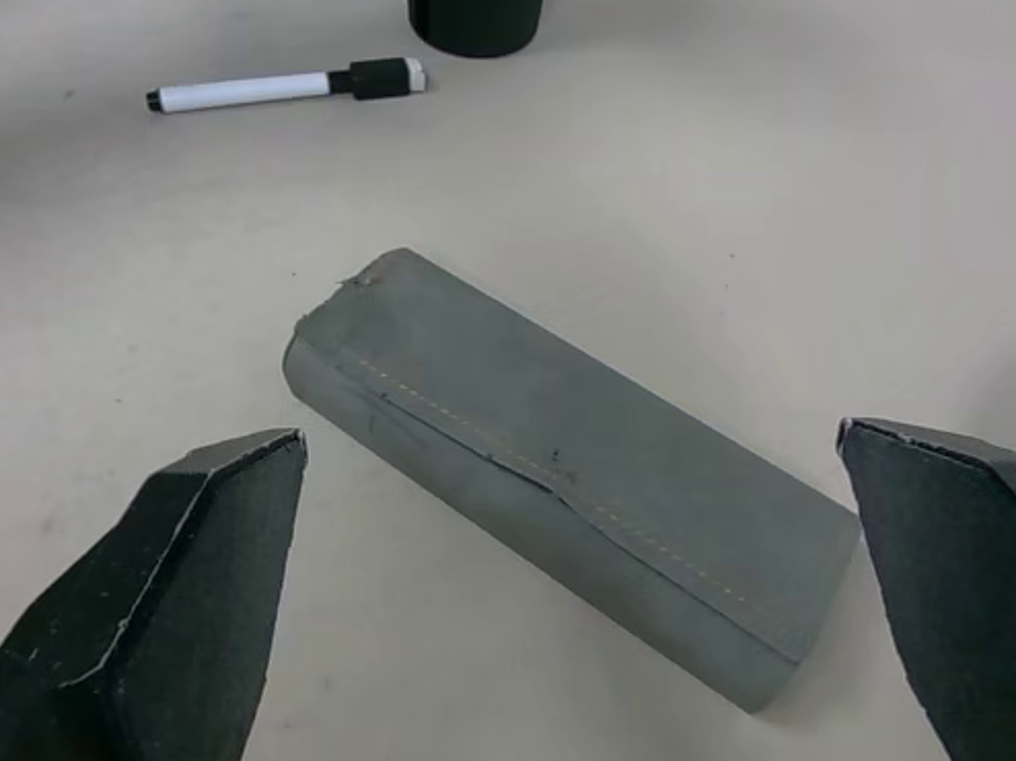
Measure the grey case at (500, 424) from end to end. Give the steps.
Physical size: about 15.9 cm
Opposite edges: (316, 309), (821, 625)
Size in the image = sqrt((821 - 316)^2 + (625 - 309)^2) = 596 px
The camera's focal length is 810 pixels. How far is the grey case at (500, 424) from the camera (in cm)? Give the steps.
Distance from the camera = focal length * physical size / size in the image = 810 * 15.9 / 596 = 21.6 cm
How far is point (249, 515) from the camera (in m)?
0.08
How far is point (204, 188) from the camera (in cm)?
28.9
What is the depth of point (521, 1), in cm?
33.1
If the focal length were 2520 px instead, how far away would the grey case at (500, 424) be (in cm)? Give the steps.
Distance from the camera = focal length * physical size / size in the image = 2520 * 15.9 / 596 = 67.2 cm
